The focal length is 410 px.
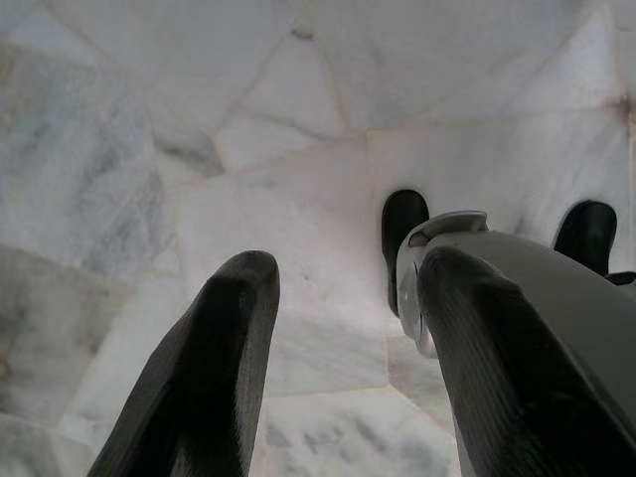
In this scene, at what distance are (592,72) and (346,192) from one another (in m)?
0.406

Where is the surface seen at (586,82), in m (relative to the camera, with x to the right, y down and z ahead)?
(0.395, -0.229, 0.601)

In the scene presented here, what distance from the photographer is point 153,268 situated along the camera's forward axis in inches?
27.10

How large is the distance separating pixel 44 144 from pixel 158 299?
0.320m

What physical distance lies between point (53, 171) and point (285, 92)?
416 mm

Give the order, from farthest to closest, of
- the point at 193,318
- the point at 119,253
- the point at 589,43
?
the point at 119,253, the point at 589,43, the point at 193,318

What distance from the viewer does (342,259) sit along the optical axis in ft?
2.159

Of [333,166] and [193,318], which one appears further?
[333,166]

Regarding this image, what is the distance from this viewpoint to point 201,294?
0.244ft

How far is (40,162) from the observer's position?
676mm

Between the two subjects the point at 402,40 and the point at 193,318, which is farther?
the point at 402,40

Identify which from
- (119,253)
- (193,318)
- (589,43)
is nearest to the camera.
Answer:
(193,318)

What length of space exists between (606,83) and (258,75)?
522 millimetres

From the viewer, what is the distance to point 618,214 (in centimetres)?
62.1

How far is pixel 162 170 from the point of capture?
658 mm

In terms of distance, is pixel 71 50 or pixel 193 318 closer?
pixel 193 318

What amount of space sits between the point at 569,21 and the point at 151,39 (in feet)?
2.066

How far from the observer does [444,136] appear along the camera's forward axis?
613mm

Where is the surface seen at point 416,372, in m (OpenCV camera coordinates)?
(0.159, 0.228, 0.677)

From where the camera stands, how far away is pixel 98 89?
64.5 centimetres

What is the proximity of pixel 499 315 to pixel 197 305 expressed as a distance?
0.171 ft

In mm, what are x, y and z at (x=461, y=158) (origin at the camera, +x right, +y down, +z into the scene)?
(213, -119, 617)

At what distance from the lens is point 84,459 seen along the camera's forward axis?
2.567 feet
